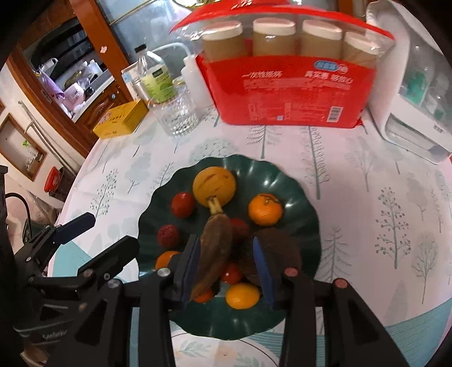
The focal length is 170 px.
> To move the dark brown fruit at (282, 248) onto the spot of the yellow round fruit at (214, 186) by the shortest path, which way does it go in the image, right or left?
left
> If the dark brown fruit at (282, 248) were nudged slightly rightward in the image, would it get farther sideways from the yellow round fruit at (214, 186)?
yes
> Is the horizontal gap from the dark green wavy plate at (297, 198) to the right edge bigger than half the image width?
no
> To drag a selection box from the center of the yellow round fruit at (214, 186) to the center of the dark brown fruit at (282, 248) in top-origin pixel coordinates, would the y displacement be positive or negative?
positive
